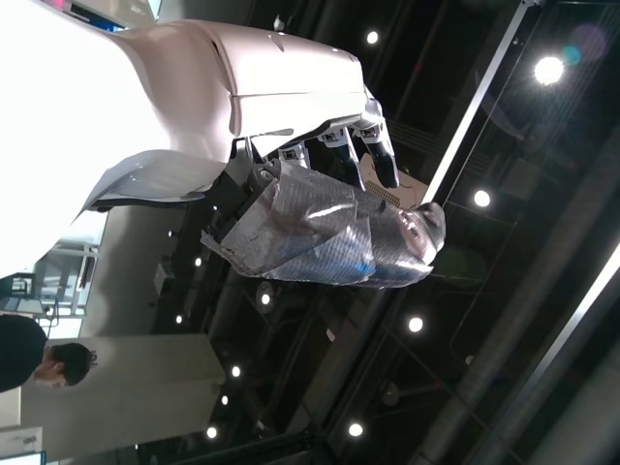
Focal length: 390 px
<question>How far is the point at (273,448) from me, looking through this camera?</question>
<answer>841 mm</answer>
